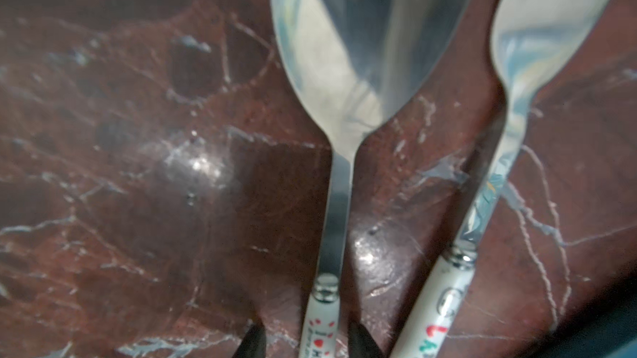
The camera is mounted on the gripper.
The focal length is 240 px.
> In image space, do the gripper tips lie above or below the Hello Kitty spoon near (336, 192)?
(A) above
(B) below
B
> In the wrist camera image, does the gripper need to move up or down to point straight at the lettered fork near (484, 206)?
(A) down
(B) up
B
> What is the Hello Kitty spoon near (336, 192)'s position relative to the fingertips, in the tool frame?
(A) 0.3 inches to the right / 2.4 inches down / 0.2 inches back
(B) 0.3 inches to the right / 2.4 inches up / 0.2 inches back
B
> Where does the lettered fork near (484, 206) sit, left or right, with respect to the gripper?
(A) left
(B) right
B
